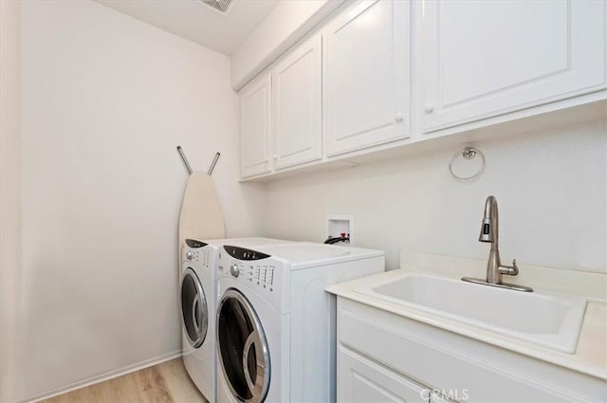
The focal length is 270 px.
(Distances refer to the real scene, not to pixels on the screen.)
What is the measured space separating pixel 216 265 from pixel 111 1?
1.95 metres

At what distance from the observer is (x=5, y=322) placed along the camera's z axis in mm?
1453

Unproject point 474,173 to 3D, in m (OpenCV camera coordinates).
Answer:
(0.80, -0.13, 1.27)

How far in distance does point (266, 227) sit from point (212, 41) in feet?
5.56

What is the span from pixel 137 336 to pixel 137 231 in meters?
0.76

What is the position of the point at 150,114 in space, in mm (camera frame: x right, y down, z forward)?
(-1174, -669, 2076)

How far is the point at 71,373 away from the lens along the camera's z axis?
1.75 metres

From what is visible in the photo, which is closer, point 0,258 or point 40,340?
point 0,258

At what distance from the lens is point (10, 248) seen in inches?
56.7

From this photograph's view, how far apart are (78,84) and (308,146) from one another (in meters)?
1.59

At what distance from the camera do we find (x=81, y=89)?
71.3 inches

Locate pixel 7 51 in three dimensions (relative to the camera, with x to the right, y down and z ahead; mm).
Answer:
(-1461, -739, 1335)

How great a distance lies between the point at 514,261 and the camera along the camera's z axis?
1.10 metres

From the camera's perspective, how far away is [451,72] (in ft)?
3.48

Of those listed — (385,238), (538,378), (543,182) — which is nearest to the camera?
(538,378)

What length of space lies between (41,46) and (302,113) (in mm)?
1671

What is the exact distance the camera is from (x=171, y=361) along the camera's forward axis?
6.82 ft

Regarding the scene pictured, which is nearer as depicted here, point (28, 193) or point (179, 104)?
point (28, 193)

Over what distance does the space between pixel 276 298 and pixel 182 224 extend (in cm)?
136

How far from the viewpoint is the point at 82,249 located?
1.80m

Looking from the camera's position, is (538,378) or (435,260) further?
(435,260)

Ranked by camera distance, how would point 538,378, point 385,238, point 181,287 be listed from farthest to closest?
1. point 181,287
2. point 385,238
3. point 538,378

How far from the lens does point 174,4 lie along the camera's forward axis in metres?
1.87
